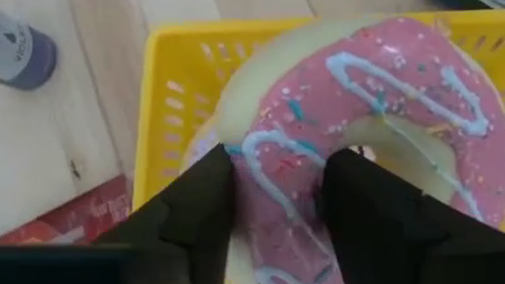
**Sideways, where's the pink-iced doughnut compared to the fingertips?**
Right: 0.023 meters

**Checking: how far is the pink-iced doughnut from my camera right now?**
0.091 meters

